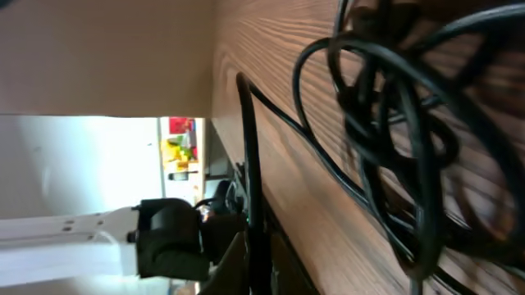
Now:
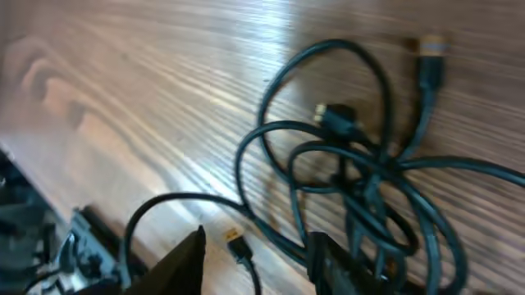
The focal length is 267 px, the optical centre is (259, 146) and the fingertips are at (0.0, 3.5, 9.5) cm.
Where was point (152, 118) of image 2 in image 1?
[272, 80]
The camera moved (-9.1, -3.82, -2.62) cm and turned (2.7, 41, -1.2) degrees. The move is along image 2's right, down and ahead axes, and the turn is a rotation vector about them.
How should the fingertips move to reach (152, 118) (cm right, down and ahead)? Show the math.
Same point in image 1: (272, 80)
Lens distortion: small
Without the rotation = (272, 80) rotated by (-2.7, -41, 1.2) degrees = (52, 76)
Shift in x = 52 - 152 = -100 px
Pixels from centre = 52 - 259 = -207 px
Depth = (focal length * move right - pixels from centre * move ahead) / shift = (267 * (-9.1) - (-207) * (-2.62)) / (-100) = (-2429.7 - 542.34) / (-100) = -2972.04 / (-100) = 29.7 cm
Right of the camera = (x - centre x) * depth / focal length = (152 - 259) * 29.7 / 267 = -11.9 cm
Down from the camera = (y - centre y) * depth / focal length = (118 - 146) * 29.7 / 267 = -3.1 cm
Offset = (right, down, depth) - fingertips = (-11.9, -3.1, 29.7) - (0.0, 3.5, 9.5) = (-11.9, -6.6, 20.2) cm
Between the fingers? no
